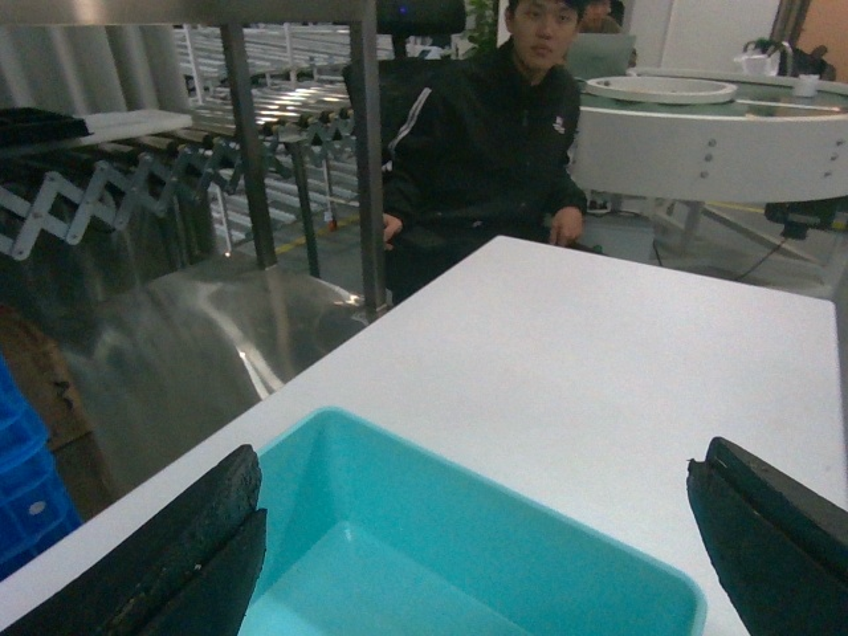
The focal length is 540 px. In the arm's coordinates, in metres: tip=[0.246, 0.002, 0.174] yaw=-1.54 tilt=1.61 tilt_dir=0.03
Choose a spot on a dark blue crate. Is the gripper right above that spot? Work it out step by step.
Dark blue crate: pixel (25, 476)
Where the gripper would land: below the picture
Offset right in the picture: about -0.317 m
Offset up in the picture: about 0.228 m
Picture right, in the arm's axes = (cos(yaw), sin(yaw)) = (cos(-1.54), sin(-1.54)) = (0.031, -1.000)
Picture up, in the arm's axes = (-sin(yaw), cos(yaw)) = (1.000, 0.031)
Move = offset right * picture right + offset up * picture up = -0.317 * (0.031, -1.000) + 0.228 * (1.000, 0.031) = (0.218, 0.324) m
Target = tip + move = (0.246, 0.002) + (0.218, 0.324) = (0.464, 0.326) m
Length of the move = sqrt(0.218^2 + 0.324^2) = 0.391 m
Lined up (within 0.02 m)? 0.391 >= 0.02, so no
